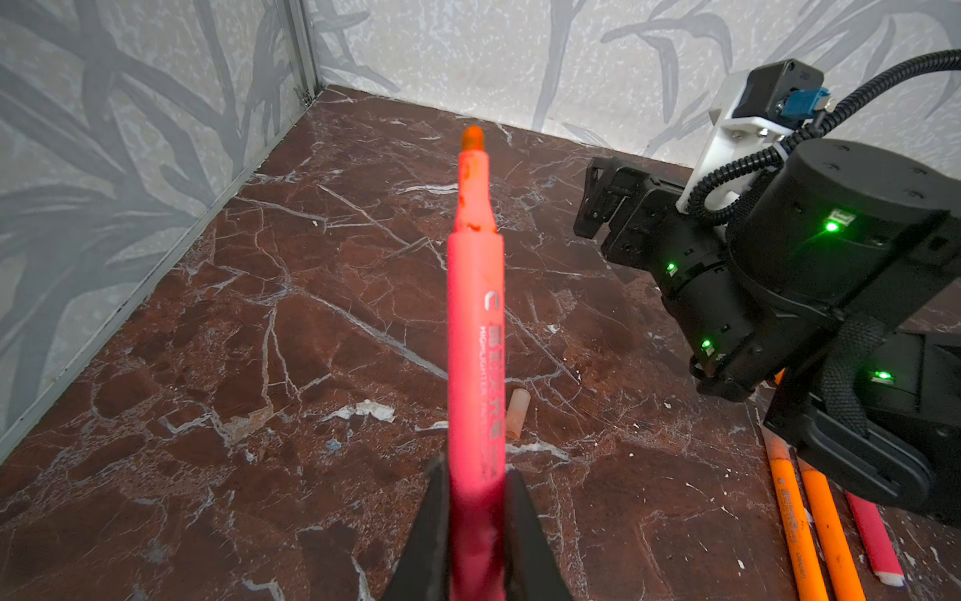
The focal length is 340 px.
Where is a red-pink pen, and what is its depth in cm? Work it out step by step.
Position in the image: (475, 243)
Edge pixels: (448, 363), (504, 363)
Apparent size = 504 - 448 = 56 px
Real size ≈ 1.4 cm
Depth = focal length × real size / apparent size = 340 × 1.4 / 56 = 8.5 cm
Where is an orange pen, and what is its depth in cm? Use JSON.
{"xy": [842, 570], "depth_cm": 25.2}
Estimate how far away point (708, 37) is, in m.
0.479
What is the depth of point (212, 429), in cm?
24.9
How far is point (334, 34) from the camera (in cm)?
52.7
